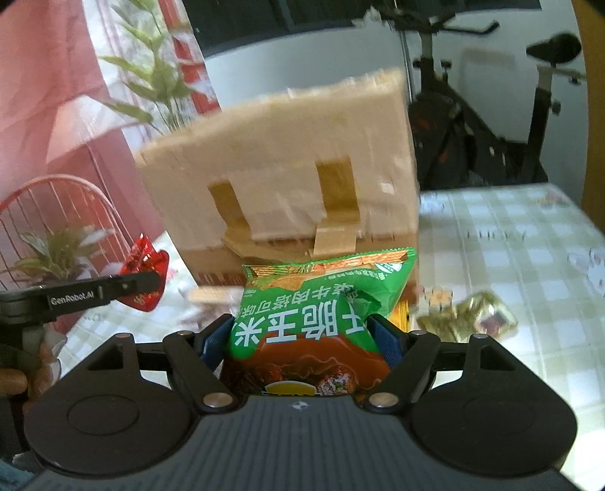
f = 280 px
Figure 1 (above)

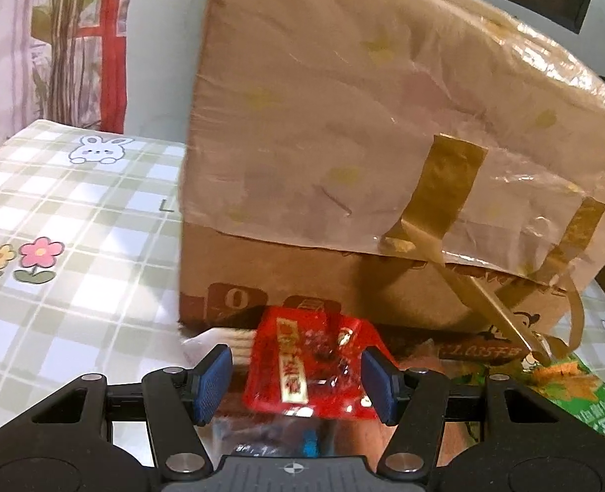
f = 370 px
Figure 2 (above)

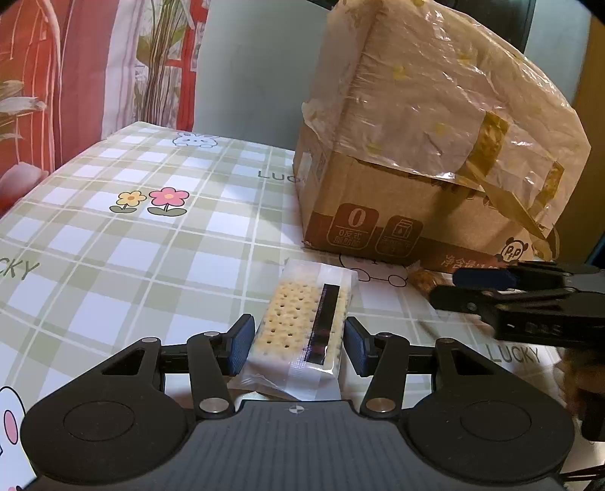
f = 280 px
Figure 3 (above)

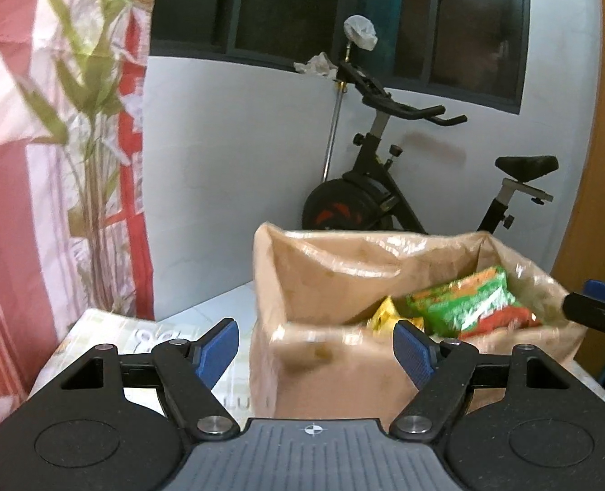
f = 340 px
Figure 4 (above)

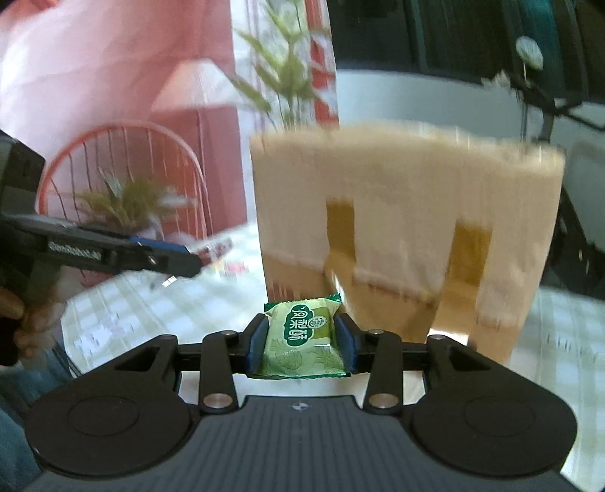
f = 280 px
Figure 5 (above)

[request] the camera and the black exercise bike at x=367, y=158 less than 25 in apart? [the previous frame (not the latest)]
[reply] No.
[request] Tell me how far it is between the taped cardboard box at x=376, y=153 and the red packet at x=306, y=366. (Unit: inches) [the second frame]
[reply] 4.1 in.
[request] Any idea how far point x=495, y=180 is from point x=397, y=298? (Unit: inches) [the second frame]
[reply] 3.6 in.
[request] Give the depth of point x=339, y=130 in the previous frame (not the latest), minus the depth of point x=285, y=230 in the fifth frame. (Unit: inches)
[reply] 55.2 in.
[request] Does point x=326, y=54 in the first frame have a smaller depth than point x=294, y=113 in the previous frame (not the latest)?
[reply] Yes.
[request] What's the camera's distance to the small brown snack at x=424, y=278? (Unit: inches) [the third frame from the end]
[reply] 9.4 in.
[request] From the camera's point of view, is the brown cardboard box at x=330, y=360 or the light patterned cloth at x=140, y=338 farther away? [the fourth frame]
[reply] The light patterned cloth.
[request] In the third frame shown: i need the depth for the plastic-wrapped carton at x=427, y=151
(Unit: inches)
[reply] 7.2 in.
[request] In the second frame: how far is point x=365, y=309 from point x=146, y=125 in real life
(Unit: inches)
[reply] 43.4 in.
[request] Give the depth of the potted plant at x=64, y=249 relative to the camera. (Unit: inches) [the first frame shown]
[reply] 18.0 in.
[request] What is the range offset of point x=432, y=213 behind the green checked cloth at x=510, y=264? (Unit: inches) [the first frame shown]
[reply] 5.5 in.
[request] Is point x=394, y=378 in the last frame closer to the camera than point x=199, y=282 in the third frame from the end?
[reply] Yes.
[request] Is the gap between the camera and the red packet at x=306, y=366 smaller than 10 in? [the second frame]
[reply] Yes.
